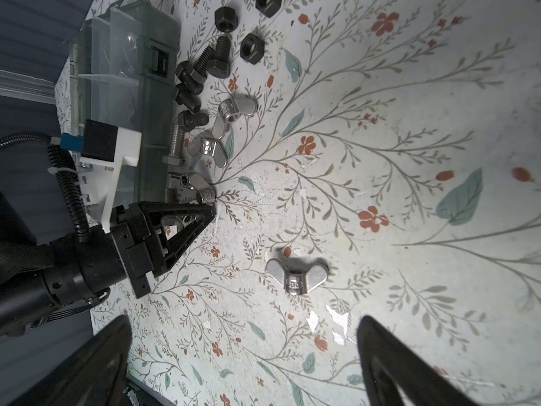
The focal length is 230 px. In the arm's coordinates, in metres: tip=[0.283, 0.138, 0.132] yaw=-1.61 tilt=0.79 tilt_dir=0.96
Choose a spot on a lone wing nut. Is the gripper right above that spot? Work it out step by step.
Lone wing nut: pixel (297, 276)
Going straight down, the gripper lands at: (337, 254)
Gap right in the picture ≈ -0.029 m
Gap up in the picture ≈ -0.020 m
Picture right, in the arm's axes = (cos(yaw), sin(yaw)) = (cos(-1.61), sin(-1.61)) = (-0.039, -0.999)
Picture up, in the arm's axes = (-sin(yaw), cos(yaw)) = (0.999, -0.039)
Move = gap right * picture right + gap up * picture up = -0.029 * (-0.039, -0.999) + (-0.020) * (0.999, -0.039) = (-0.019, 0.030) m
New position = tip + move = (0.283, 0.138) + (-0.019, 0.030) = (0.264, 0.168) m
Distance to move = sqrt((-0.019)^2 + 0.030^2) = 0.036 m
Lined up (within 0.02 m)? 0.036 >= 0.02, so no
